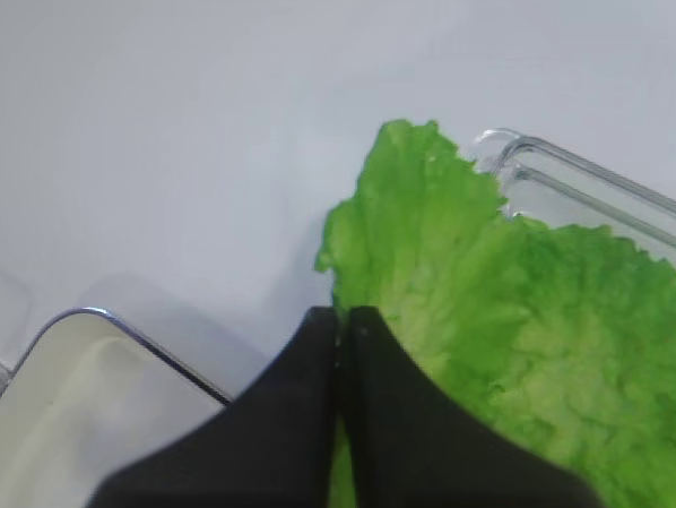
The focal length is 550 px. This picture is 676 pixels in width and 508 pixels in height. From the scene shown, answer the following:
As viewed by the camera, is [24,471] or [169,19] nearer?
[24,471]

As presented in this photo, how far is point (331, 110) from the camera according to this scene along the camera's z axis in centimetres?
28.7

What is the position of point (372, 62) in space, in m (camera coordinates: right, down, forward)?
(0.018, -0.101, 0.288)

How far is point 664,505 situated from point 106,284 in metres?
0.264

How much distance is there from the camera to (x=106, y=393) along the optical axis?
0.280m

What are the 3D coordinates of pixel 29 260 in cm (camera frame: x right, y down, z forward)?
(-17.3, 0.4, 31.6)

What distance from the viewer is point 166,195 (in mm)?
302

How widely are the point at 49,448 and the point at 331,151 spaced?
0.671ft

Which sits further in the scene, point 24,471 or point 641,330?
point 24,471

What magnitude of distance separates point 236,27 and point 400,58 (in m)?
0.102

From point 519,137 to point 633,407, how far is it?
0.412 feet

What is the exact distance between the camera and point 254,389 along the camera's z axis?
83 millimetres

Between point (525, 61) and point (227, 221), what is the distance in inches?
6.61

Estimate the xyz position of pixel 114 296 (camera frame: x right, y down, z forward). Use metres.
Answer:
(-0.118, 0.023, 0.295)

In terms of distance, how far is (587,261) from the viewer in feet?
0.654

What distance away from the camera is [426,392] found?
0.082 m

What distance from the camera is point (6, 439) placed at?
273 mm

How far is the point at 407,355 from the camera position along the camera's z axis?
9.5 centimetres

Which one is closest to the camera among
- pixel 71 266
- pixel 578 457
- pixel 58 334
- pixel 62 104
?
pixel 578 457

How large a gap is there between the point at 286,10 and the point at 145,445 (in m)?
0.241

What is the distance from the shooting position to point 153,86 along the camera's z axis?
0.324 m

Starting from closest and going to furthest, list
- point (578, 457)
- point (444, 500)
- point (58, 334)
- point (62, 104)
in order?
point (444, 500)
point (578, 457)
point (58, 334)
point (62, 104)
